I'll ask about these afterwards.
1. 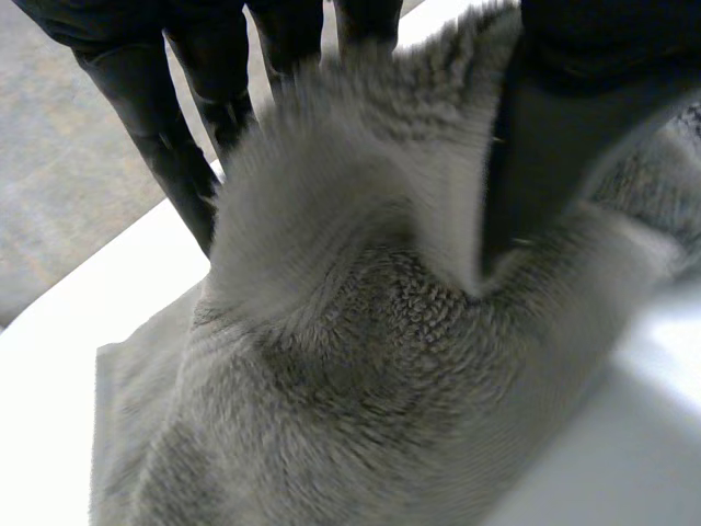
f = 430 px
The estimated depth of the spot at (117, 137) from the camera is 0.56 m.
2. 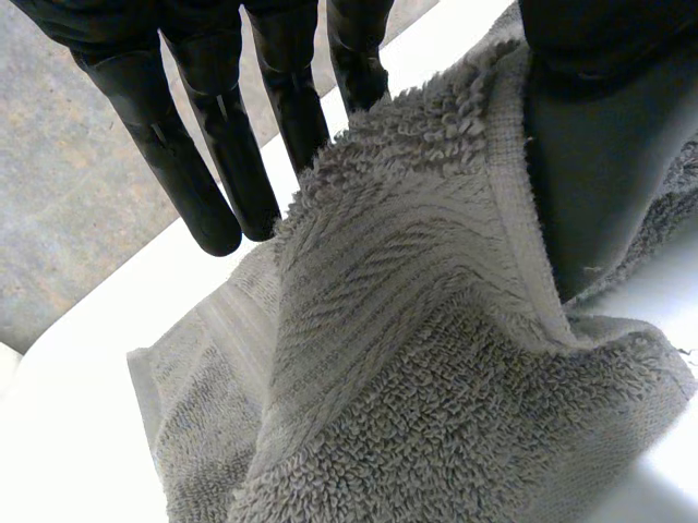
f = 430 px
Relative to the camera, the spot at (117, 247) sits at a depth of 0.63 m.
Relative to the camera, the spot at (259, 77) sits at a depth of 0.64 m.
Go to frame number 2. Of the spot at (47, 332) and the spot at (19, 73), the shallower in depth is the spot at (19, 73).
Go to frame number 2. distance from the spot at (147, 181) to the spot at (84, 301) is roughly 0.20 m
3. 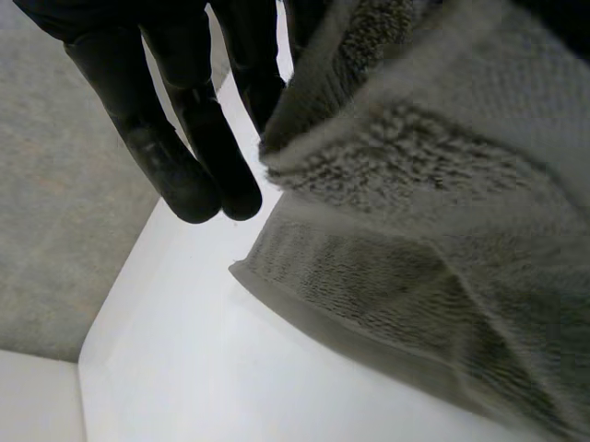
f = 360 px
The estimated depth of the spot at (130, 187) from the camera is 0.60 m.
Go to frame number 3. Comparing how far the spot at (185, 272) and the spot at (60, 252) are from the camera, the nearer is the spot at (185, 272).
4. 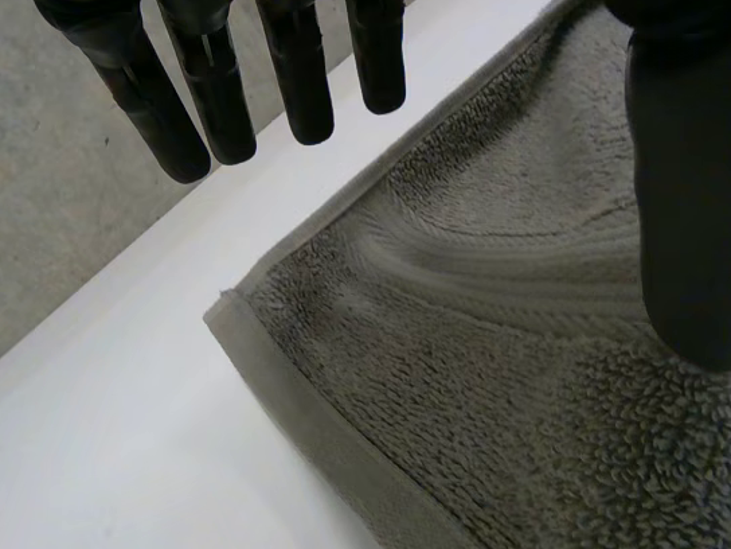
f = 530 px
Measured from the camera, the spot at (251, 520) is 0.19 m away.
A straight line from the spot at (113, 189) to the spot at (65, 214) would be 0.06 m long.
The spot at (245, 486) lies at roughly 0.21 m from the camera.
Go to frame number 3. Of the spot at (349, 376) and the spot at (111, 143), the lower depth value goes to the spot at (349, 376).
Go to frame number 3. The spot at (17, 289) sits 0.54 m from the camera.
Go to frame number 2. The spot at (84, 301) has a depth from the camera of 0.61 m.
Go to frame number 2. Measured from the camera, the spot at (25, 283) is 0.59 m away.
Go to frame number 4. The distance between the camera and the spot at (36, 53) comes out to 0.54 m.
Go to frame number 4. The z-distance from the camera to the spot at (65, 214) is 0.59 m.
